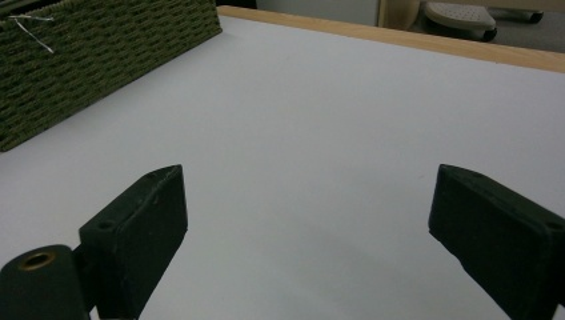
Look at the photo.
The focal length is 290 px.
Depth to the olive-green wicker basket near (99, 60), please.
387 millimetres.
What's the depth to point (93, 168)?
306 millimetres.
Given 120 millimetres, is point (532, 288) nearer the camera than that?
Yes.
